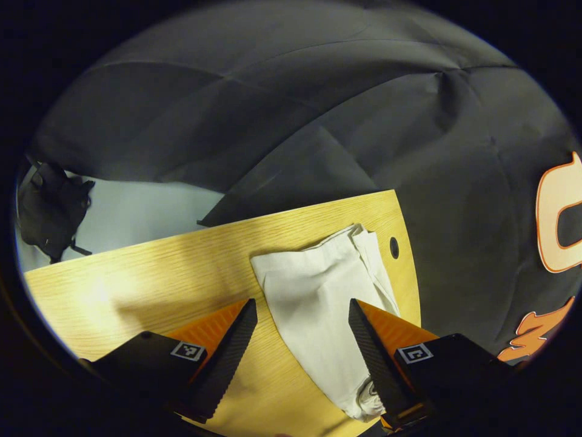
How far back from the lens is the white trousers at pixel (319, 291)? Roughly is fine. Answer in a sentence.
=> From where the picture was taken, the white trousers at pixel (319, 291) are about 19 cm away.
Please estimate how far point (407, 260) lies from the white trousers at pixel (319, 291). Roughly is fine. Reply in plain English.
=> Straight-line distance, point (407, 260) to the white trousers at pixel (319, 291): 25 cm.
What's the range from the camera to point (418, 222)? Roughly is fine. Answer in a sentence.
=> As far as I can tell, point (418, 222) is 30 cm from the camera.
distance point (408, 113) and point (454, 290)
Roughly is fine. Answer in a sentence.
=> The actual distance between point (408, 113) and point (454, 290) is close to 39 cm.
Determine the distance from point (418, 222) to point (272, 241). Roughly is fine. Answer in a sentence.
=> The 3D distance between point (418, 222) and point (272, 241) comes to 27 cm.
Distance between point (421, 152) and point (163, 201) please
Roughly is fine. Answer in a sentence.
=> The direct distance between point (421, 152) and point (163, 201) works out to 86 cm.
